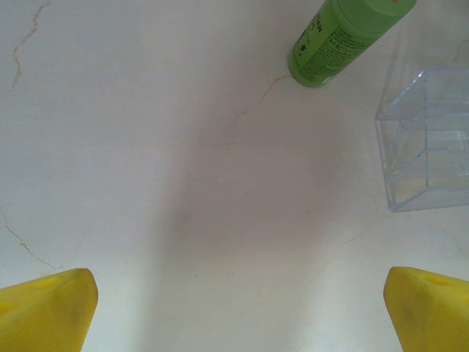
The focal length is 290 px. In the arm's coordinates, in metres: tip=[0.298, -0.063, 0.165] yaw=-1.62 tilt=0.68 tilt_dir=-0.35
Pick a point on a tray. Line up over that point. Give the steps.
Tray: pixel (429, 140)
Spot straight below the gripper: (198, 252)
Gap right in the picture ≈ 0.239 m
Gap up in the picture ≈ 0.109 m
Picture right, in the arm's axes = (cos(yaw), sin(yaw)) = (cos(-1.62), sin(-1.62)) = (-0.049, -0.999)
Picture up, in the arm's axes = (-sin(yaw), cos(yaw)) = (0.999, -0.049)
Move = gap right · picture right + gap up · picture up = 0.239 · (-0.049, -0.999) + 0.109 · (0.999, -0.049) = (0.097, -0.244) m
Goal = tip + move = (0.298, -0.063) + (0.097, -0.244) = (0.395, -0.307) m
Length of the move = √(0.097² + (-0.244)²) = 0.263 m
Lined up already (within 0.02 m)? 0.263 ≥ 0.02, so no
